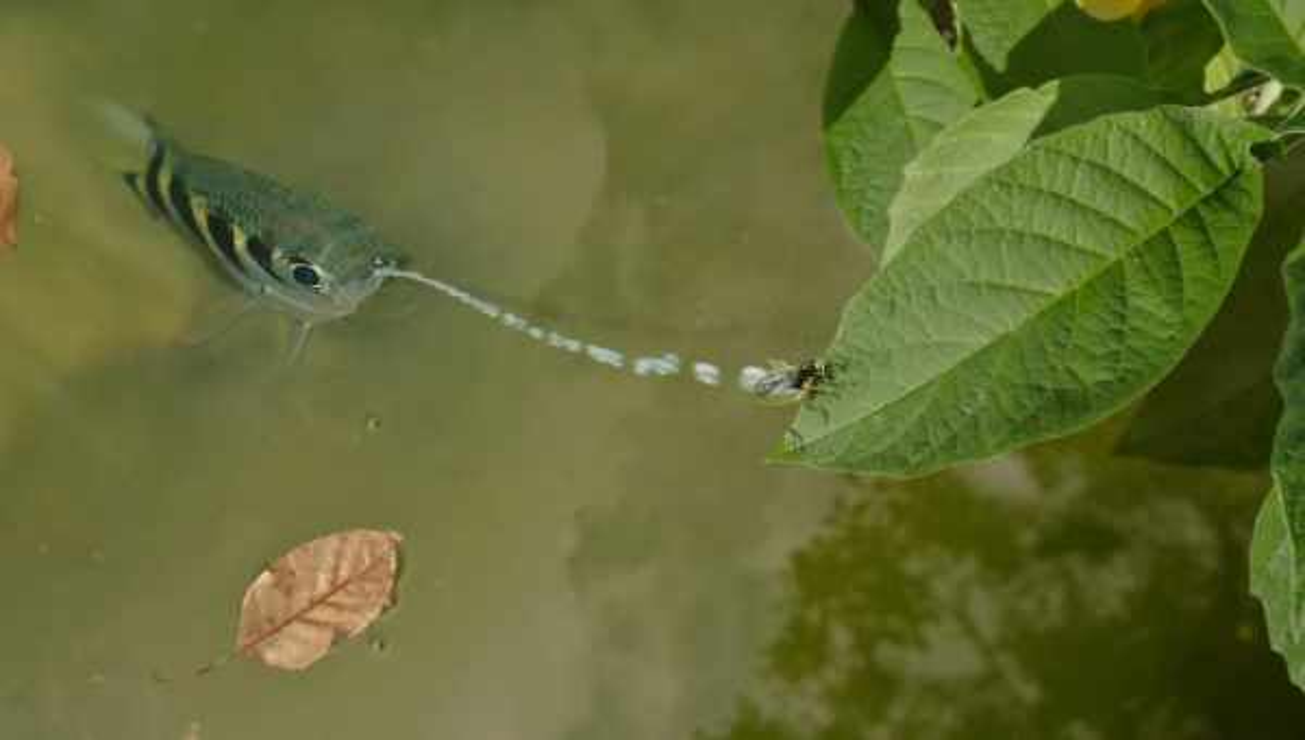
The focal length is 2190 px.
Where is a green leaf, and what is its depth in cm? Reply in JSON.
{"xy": [1040, 294], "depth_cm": 56.5}
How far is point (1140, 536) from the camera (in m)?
0.767
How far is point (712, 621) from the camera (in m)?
0.775
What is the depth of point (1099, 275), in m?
0.566
